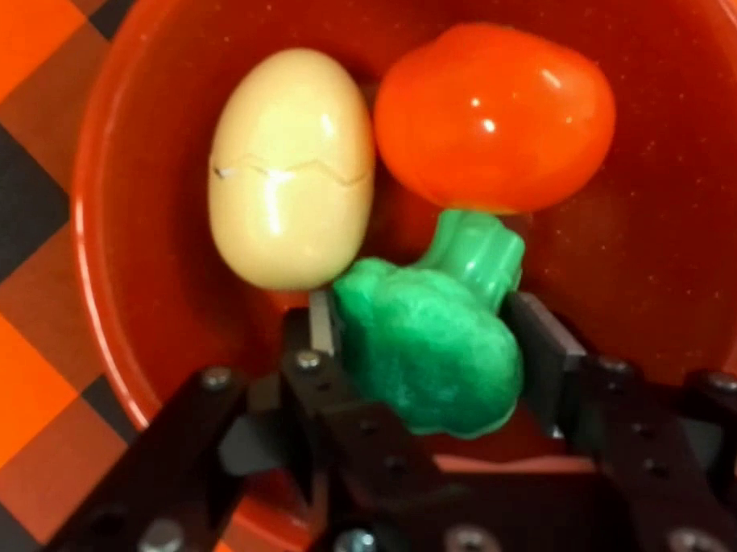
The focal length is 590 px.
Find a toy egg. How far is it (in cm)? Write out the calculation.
Pixel: (293, 173)
Opposite edges: (291, 49), (291, 290)
Size in pixels = 290 - 49 = 241 px
Physical size ≈ 6.3 cm
Distance = focal length * physical size / size in pixels = 590 * 6.3 / 241 = 15.4 cm
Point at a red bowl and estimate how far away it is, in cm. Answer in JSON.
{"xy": [93, 214], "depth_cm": 14.6}
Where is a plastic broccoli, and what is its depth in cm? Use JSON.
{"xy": [429, 351], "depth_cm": 14.4}
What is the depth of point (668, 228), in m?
0.155
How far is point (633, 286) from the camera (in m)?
0.162
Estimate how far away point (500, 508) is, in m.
0.088
